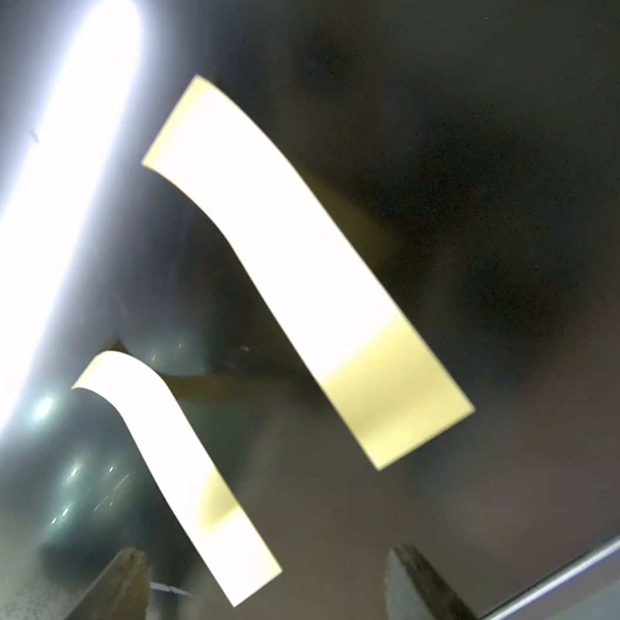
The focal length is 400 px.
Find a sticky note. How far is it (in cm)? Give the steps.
Pixel: (185, 481)
Edges: (97, 355), (265, 584)
Span in pixels = sqrt((265 - 97)^2 + (584 - 355)^2) = 284 px
Physical span: about 7.2 cm
Depth = focal length * physical span / span in pixels = 400 * 7.2 / 284 = 10.1 cm
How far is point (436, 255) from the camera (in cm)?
8.5
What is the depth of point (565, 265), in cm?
8.3
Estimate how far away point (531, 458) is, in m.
0.111
